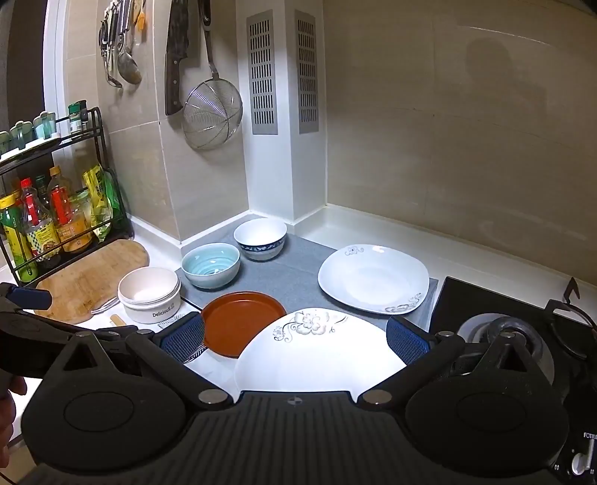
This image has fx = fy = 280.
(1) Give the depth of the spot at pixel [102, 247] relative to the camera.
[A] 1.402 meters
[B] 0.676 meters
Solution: B
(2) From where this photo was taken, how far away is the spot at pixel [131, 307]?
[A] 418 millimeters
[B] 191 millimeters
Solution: A
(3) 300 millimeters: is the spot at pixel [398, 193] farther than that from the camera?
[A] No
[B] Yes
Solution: B
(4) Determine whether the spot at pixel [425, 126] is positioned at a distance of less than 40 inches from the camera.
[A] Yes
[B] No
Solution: A
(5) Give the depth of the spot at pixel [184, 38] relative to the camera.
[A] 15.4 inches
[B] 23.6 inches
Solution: A
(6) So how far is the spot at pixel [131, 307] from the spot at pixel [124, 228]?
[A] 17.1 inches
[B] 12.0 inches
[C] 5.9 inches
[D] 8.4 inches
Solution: A
